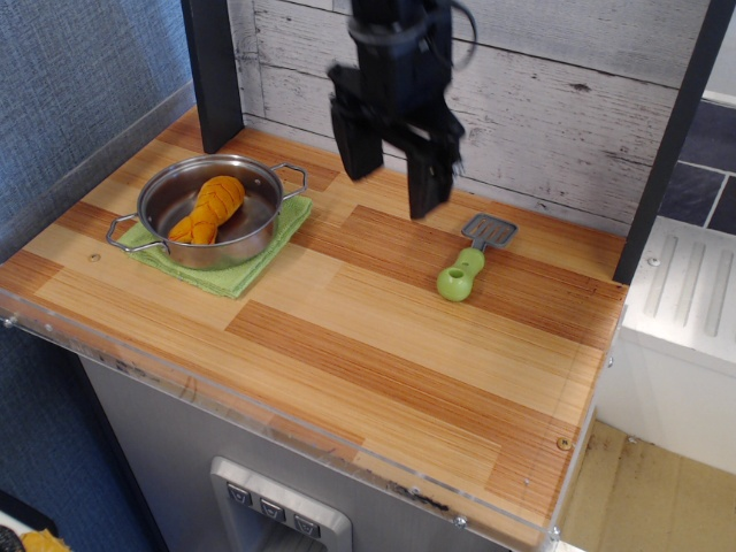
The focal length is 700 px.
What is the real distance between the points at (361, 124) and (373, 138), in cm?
2.2
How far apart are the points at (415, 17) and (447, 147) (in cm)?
6.8
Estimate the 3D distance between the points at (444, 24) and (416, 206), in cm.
10.0
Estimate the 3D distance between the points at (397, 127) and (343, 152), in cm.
4.6
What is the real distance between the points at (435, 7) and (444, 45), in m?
0.020
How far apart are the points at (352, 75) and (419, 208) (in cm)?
8.8
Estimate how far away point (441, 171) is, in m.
0.384
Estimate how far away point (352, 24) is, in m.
0.357
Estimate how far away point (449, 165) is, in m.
0.376
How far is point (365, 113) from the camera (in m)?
0.413
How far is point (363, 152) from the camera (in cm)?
43.8
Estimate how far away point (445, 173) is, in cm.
38.2
